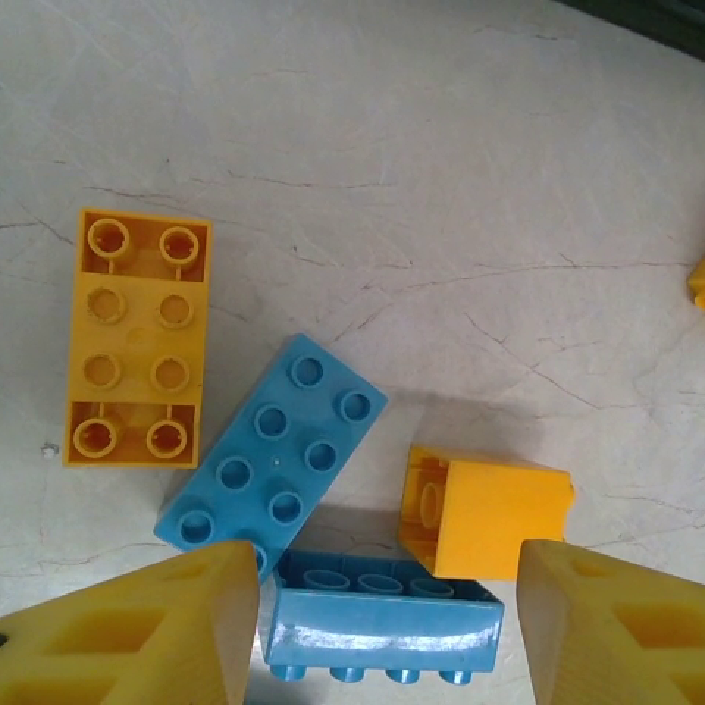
[request] If you slide a sheet of paper up over the printed photo from its bottom edge, which of the flat orange eight-stud lego at (138, 338) or the small orange lego at (486, 511) gets hidden first?
a) the flat orange eight-stud lego
b) the small orange lego
[reply] b
[request] To remove the flat orange eight-stud lego at (138, 338) from the shot by discarding one half, right or left, which half goes?
a) left
b) right
[reply] a
[request] In a horizontally flipped copy of this photo, which side of the small orange lego at (486, 511) would the flat orange eight-stud lego at (138, 338) be on: right or left?
a) right
b) left
[reply] a
[request] A speaker who always confuses left and right asks for 'the right one' of the small orange lego at (486, 511) and the flat blue eight-stud lego at (273, 441) in this picture. Which do they actually want, the flat blue eight-stud lego at (273, 441) or the small orange lego at (486, 511)?
a) the small orange lego
b) the flat blue eight-stud lego
[reply] b
